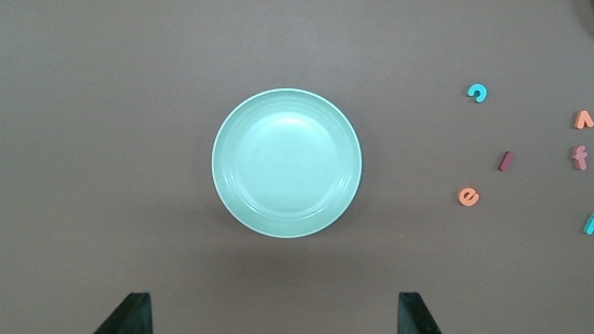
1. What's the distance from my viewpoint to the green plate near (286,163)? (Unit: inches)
~22.3 inches
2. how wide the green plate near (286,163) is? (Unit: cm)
~19.8 centimeters
